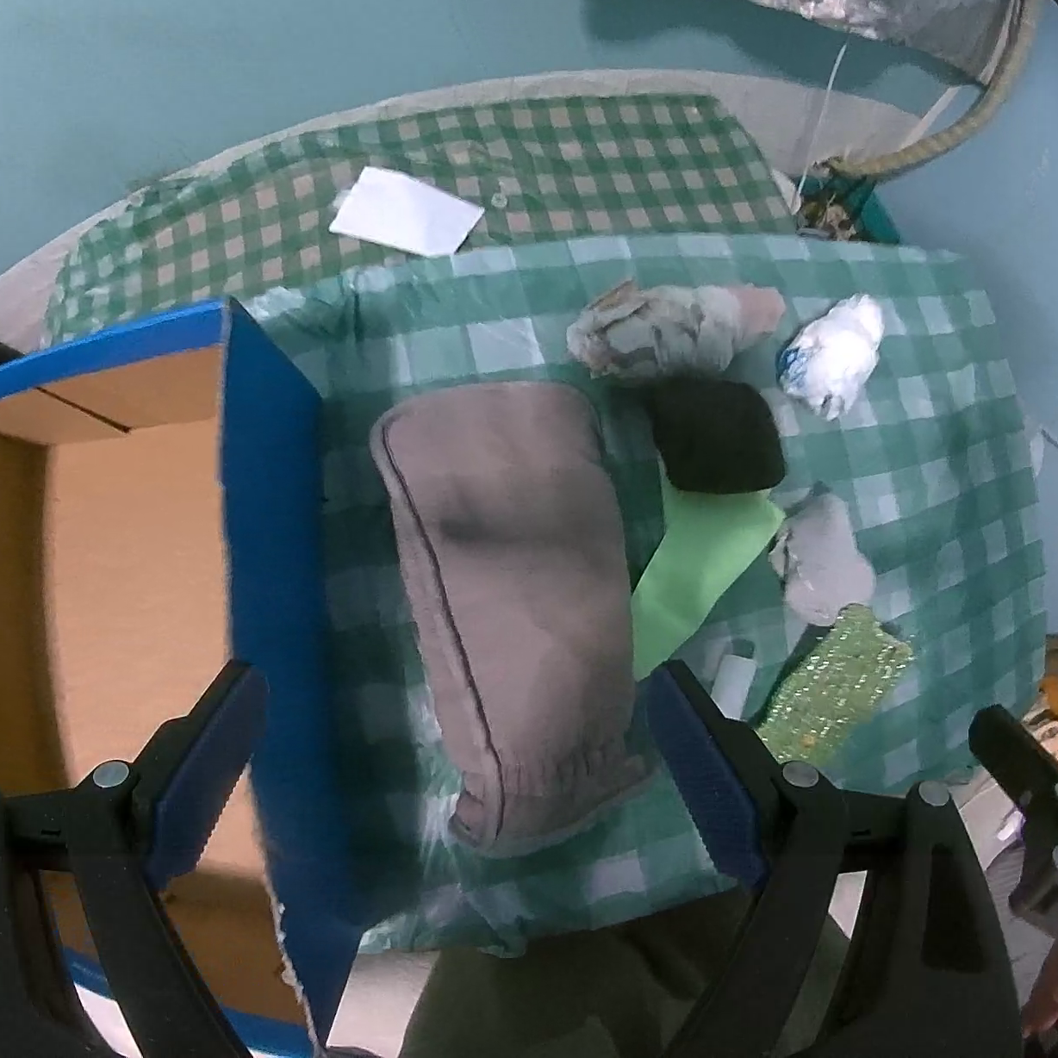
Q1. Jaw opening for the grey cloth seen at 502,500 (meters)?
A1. 0.093 m

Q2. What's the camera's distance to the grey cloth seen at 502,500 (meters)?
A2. 0.230 m

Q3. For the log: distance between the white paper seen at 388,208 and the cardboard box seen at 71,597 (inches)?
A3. 24.3 in

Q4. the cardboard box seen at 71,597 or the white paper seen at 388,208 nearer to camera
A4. The cardboard box

